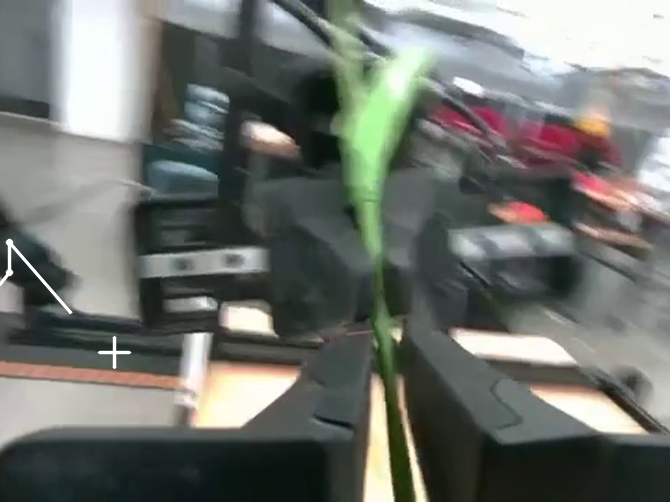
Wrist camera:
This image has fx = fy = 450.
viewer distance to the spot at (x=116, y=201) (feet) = 13.3
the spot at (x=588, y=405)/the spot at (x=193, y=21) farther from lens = spot at (x=193, y=21)
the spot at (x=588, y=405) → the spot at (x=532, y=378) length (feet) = 0.3
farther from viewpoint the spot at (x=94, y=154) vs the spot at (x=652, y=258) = spot at (x=94, y=154)
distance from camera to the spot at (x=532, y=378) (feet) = 2.6
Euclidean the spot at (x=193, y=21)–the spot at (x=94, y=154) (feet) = 6.5
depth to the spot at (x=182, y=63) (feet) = 14.1
